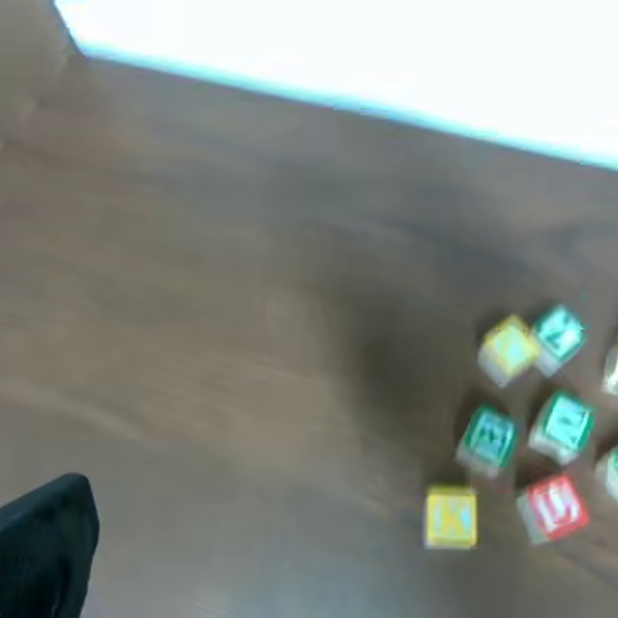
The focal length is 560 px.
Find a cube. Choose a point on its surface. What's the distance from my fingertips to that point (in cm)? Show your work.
Where the fingertips would meet: pixel (360, 507), depth ≈ 9.5 cm
Cube: pixel (553, 508), depth ≈ 34.9 cm
Forward = object depth - fingertip depth = 34.9 - 9.5 = 25.4 cm
Right of the fingertips ≈ 11.9 cm
Down from the fingertips ≈ 9.1 cm
Distance = sqrt(forward^2 + right^2 + down^2) = sqrt(25.4^2 + 11.9^2 + 9.1^2) = 29.5 cm
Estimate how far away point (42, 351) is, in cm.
42.8
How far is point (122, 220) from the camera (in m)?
0.48
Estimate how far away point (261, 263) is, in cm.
46.4
